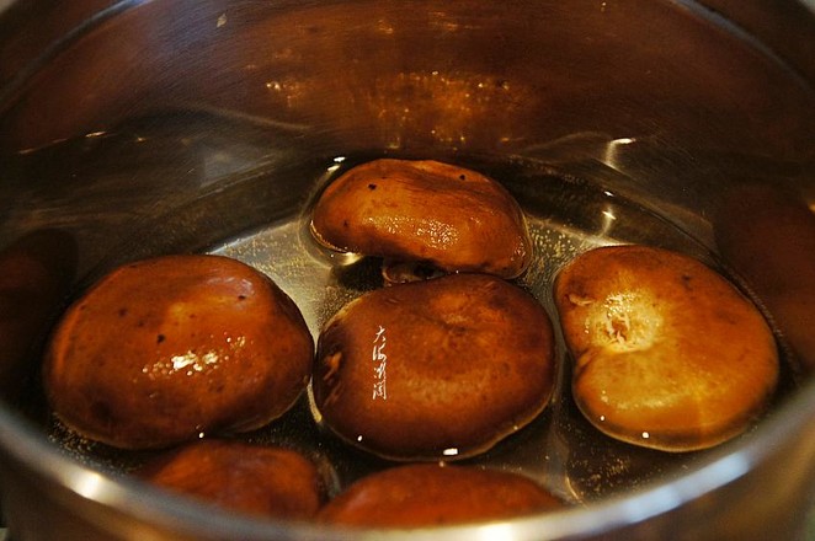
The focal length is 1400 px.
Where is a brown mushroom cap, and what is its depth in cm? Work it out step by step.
Location: (176, 352)
Edges: (43, 374), (307, 332)
Span in the image = √((307 − 43)² + (374 − 332)²) = 267 px
True span ≈ 5.8 cm
Distance from the camera = focal length × true span / span in the image = 1400 × 5.8 / 267 = 30.4 cm
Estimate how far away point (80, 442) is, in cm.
31.3
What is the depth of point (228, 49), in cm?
37.1
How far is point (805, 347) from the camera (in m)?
0.331
